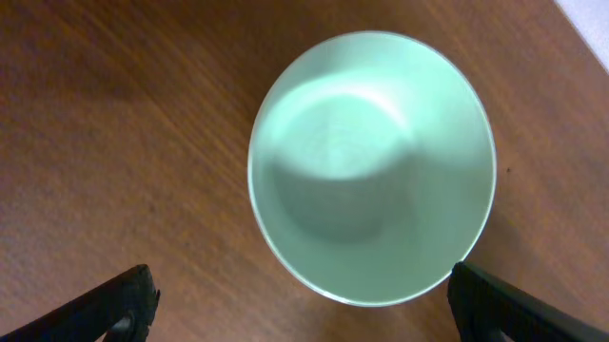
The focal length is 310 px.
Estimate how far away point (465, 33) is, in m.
0.209
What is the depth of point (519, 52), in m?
0.220
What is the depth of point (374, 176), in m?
0.188
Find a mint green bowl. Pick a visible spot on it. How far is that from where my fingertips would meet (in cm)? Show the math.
Where the fingertips would meet: pixel (302, 280), depth ≈ 9.5 cm
Mint green bowl: pixel (373, 160), depth ≈ 18.8 cm
Forward = object depth - fingertip depth = 18.8 - 9.5 = 9.3 cm
Right of the fingertips ≈ 4.2 cm
Down from the fingertips ≈ -4.1 cm
Distance = sqrt(forward^2 + right^2 + down^2) = sqrt(9.3^2 + 4.2^2 + (-4.1)^2) = 11.0 cm
